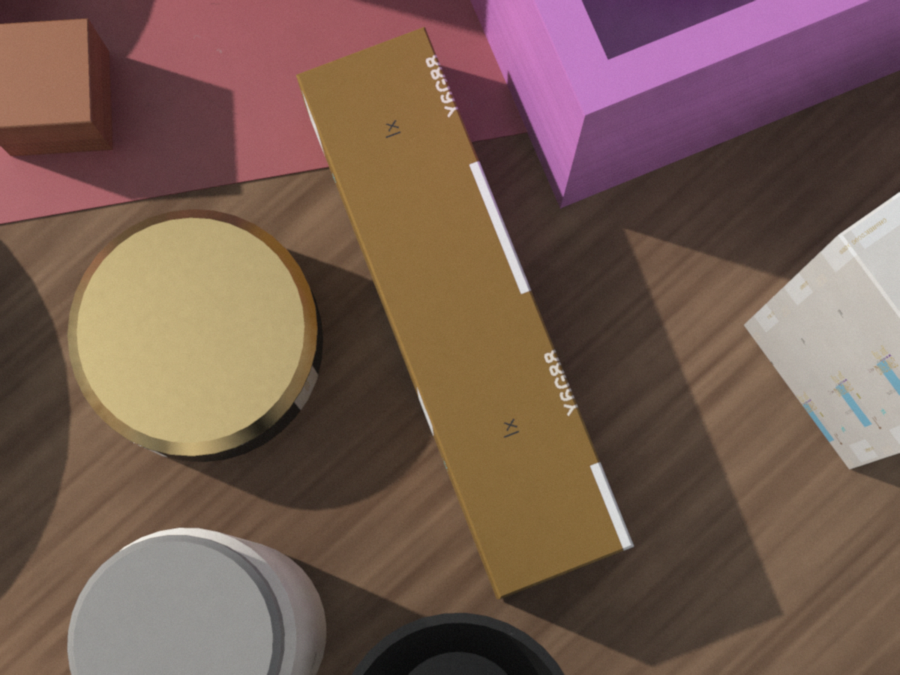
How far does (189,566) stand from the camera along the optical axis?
46.1 cm

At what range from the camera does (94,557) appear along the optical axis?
1.963 ft

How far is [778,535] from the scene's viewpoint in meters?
0.599

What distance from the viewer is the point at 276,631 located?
459 mm

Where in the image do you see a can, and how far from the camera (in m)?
(196, 335), 0.575 m

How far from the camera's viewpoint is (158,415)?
0.571 meters

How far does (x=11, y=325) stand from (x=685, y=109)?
252mm

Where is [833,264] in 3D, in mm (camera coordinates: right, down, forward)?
(108, -21, 477)

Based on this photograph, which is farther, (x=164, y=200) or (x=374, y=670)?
(x=164, y=200)

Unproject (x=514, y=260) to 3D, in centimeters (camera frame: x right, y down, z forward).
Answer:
(2.2, -2.6, 57.3)

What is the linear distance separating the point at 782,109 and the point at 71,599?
0.305 meters

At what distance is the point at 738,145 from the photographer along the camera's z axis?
0.620 metres

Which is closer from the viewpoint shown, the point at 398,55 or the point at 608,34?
the point at 398,55

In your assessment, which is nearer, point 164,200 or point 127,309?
point 127,309

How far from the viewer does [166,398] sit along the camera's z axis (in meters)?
0.572

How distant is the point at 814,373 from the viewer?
0.564m

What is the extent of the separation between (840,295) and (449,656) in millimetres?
194

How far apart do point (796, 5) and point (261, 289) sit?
200 millimetres
